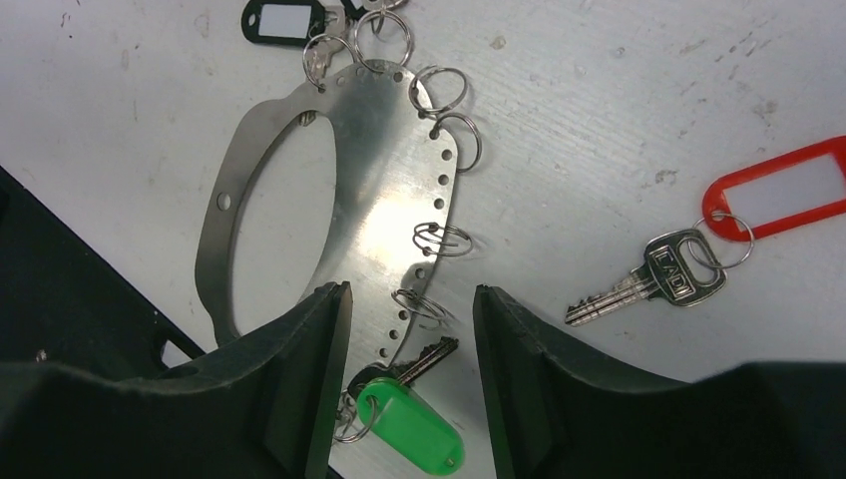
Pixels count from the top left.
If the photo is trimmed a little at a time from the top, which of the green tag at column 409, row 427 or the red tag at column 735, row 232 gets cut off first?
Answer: The red tag
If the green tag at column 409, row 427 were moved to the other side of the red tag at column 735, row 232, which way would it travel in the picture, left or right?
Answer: Right
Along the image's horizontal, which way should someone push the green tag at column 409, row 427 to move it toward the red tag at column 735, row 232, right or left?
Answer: Right
